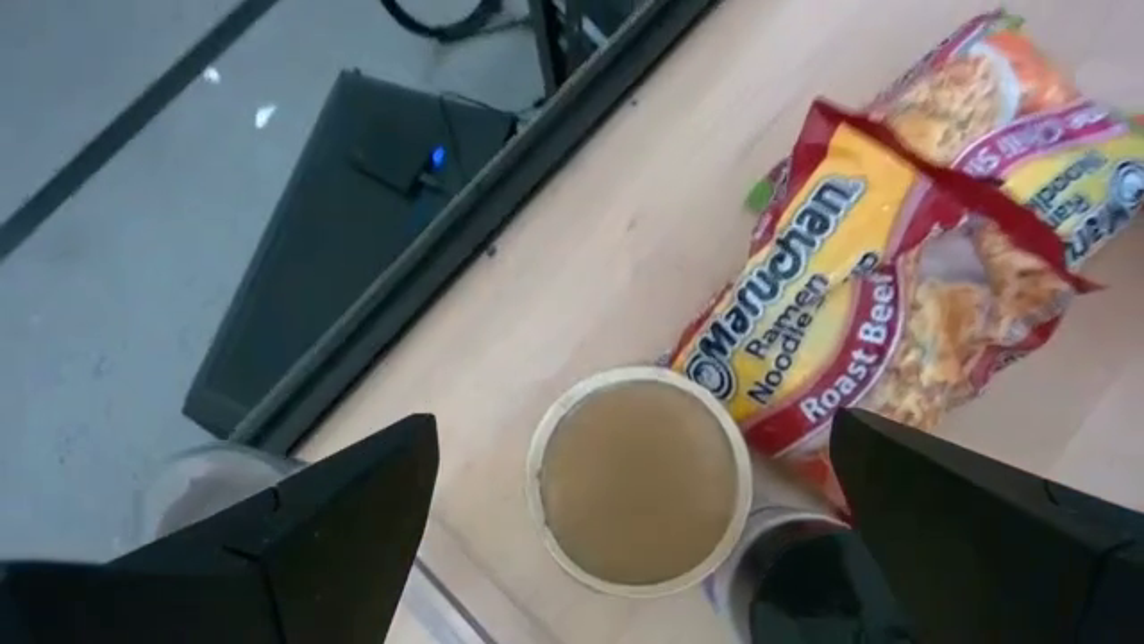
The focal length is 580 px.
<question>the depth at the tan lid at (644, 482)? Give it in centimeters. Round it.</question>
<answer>Maybe 15 cm.</answer>
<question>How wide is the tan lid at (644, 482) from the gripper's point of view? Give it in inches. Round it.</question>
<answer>The tan lid at (644, 482): about 2 in.</answer>
